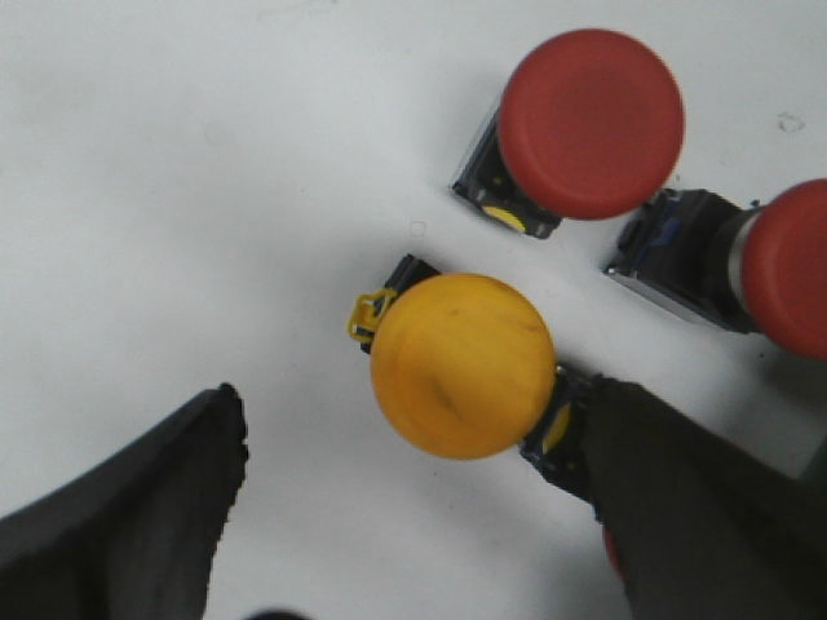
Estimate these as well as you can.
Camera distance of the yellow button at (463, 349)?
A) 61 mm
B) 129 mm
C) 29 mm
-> B
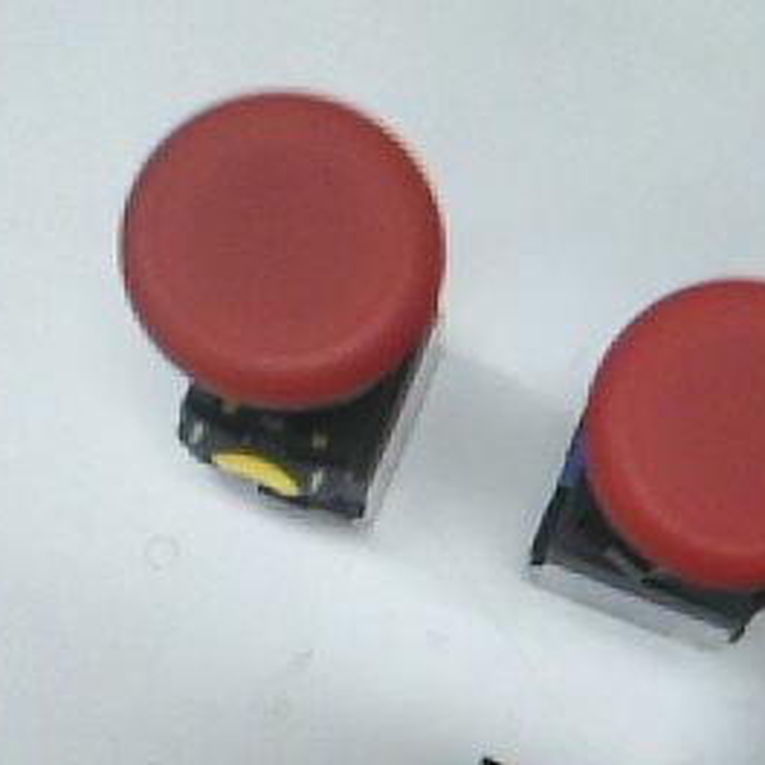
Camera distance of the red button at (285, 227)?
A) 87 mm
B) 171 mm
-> B
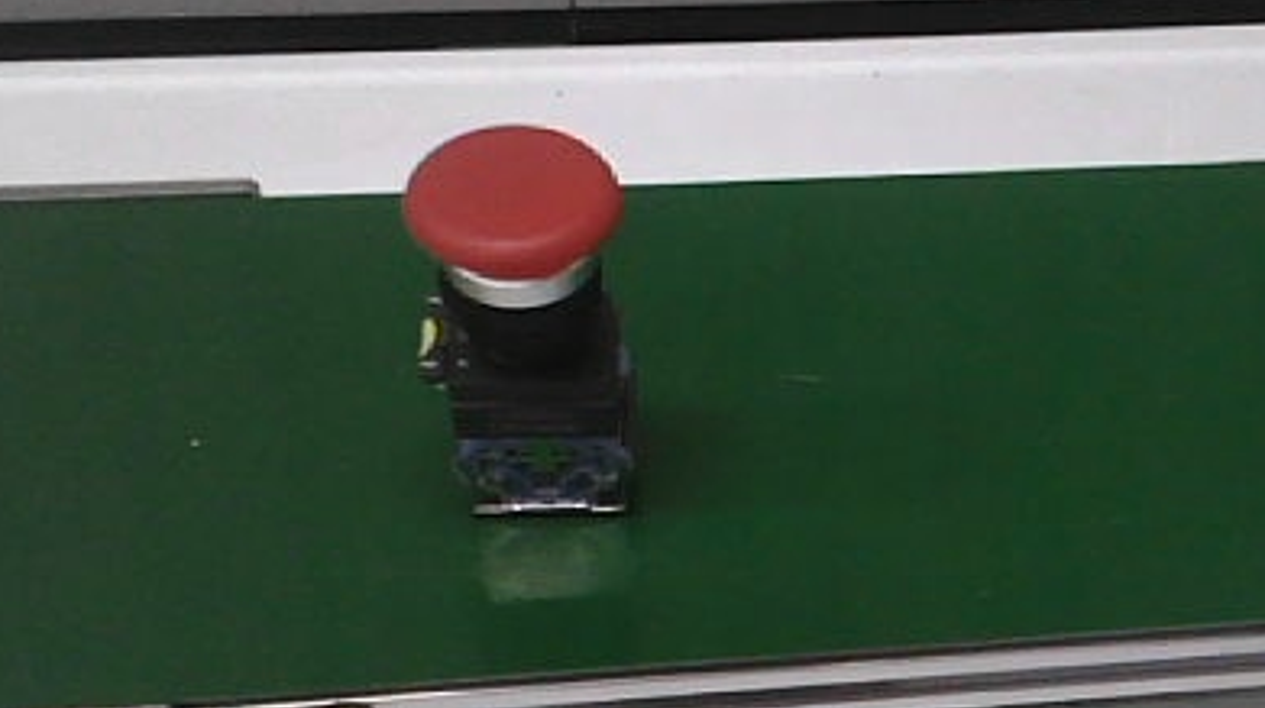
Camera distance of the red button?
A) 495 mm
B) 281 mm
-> B
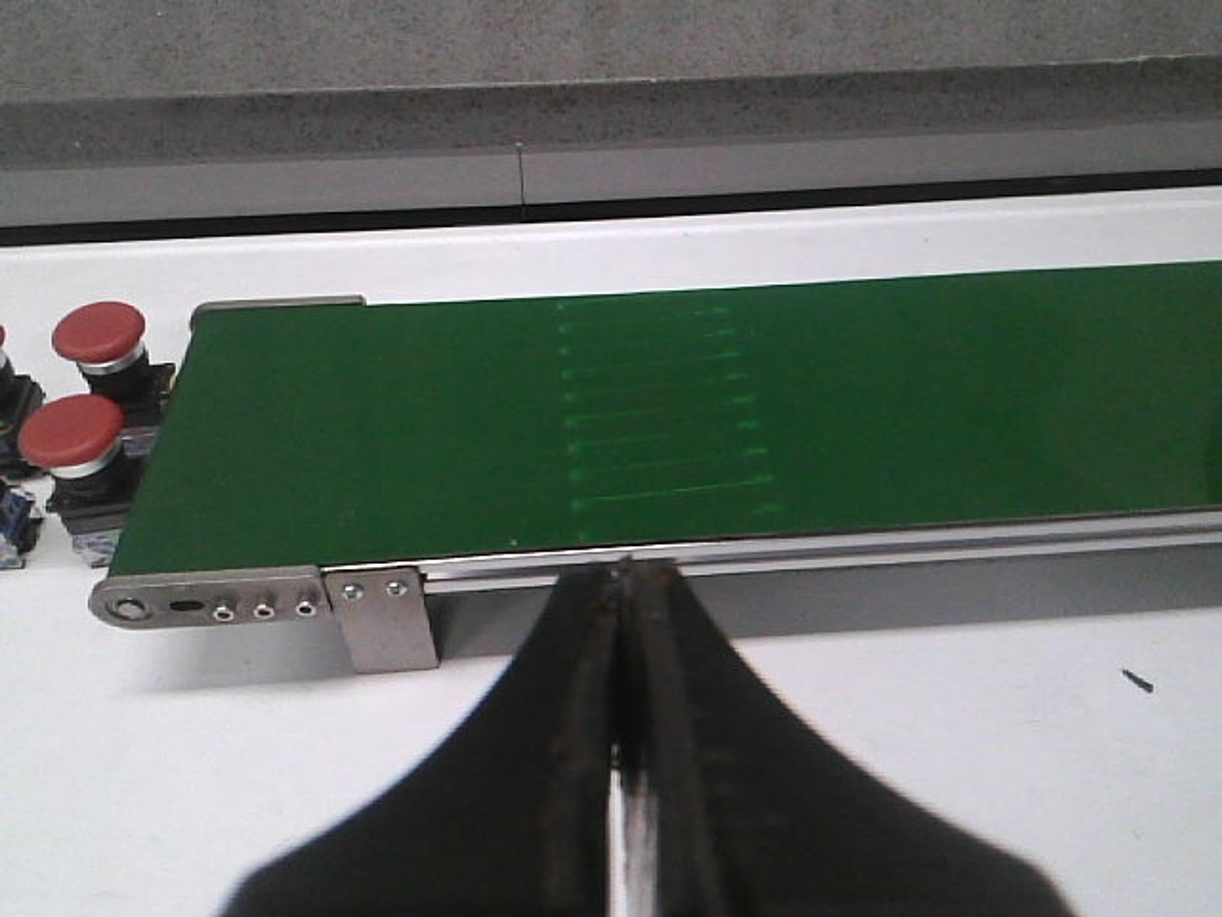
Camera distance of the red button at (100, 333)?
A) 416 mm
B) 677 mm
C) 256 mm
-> A
